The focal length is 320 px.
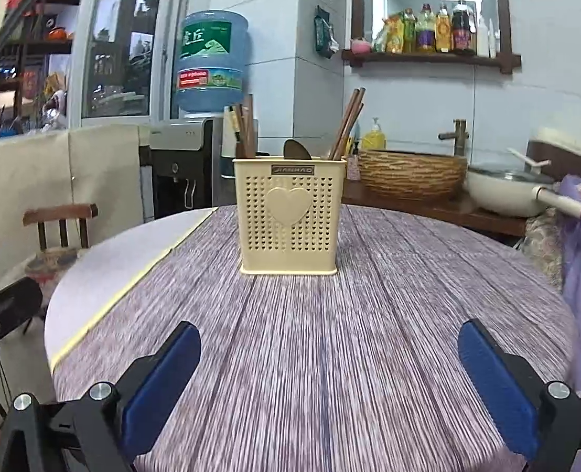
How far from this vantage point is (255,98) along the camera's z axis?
116.6cm

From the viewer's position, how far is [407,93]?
121.2cm

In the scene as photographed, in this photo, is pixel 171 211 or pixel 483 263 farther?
pixel 171 211

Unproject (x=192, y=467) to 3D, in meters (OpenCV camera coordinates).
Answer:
(-0.066, 0.143, 0.157)

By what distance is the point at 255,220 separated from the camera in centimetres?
41.7

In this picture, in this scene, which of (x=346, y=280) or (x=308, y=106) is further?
(x=308, y=106)

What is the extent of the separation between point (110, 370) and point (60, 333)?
101 mm

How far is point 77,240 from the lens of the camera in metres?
0.870

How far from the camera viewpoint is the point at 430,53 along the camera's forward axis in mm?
1032

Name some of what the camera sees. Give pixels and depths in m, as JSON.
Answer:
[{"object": "cream utensil holder", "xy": [289, 215], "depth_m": 0.412}, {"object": "spoon", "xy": [295, 150], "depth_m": 0.435}]

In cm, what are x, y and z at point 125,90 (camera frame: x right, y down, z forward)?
(-67.2, -56.5, 106.9)

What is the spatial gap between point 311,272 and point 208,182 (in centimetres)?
70.9

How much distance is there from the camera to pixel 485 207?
0.797 metres

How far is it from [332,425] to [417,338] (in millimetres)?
138

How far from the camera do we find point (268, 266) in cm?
43.9

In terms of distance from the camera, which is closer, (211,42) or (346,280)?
(346,280)

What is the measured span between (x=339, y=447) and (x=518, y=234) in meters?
0.817

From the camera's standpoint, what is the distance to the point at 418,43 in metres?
1.059
